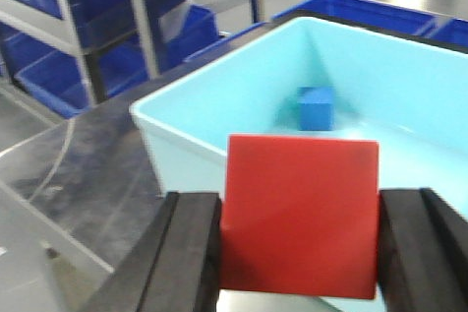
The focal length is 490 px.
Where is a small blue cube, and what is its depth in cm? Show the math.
Pixel: (316, 107)
Endpoints: (297, 109), (333, 109)
Size in the image = 333 - 297 = 36 px
Physical size ≈ 3.7 cm
Distance from the camera = focal length · physical size / size in the image = 490 · 3.7 / 36 = 50.4 cm
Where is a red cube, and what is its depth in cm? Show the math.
Pixel: (302, 215)
Endpoints: (295, 294), (304, 137)
Size in the image = √((304 - 295)² + (294 - 137)²) = 157 px
Physical size ≈ 3.5 cm
Distance from the camera = focal length · physical size / size in the image = 490 · 3.5 / 157 = 10.9 cm
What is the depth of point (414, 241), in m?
0.09
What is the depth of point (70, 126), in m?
0.53
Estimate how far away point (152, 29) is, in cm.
110.6
